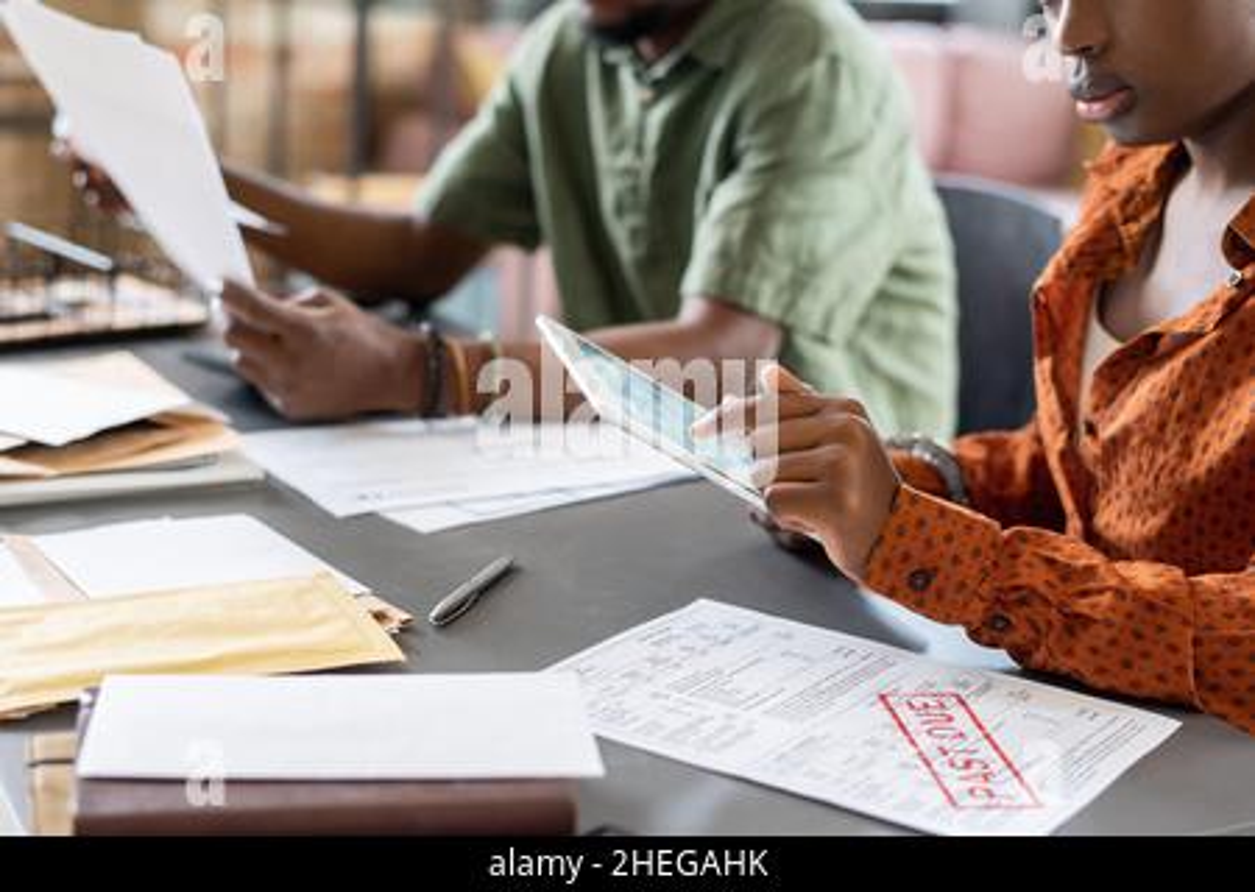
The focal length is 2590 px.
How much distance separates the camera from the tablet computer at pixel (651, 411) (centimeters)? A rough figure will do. The depth is 143 cm.
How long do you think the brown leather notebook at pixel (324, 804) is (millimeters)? Somewhere around 221 mm.
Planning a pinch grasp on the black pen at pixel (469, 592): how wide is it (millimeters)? I'd put it at 12 mm.
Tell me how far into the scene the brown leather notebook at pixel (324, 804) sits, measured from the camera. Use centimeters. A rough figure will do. That's 117 cm.
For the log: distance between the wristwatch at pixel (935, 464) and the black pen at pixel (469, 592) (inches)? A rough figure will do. That's roughly 15 in.
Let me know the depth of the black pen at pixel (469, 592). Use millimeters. The black pen at pixel (469, 592) sits about 1494 mm away.
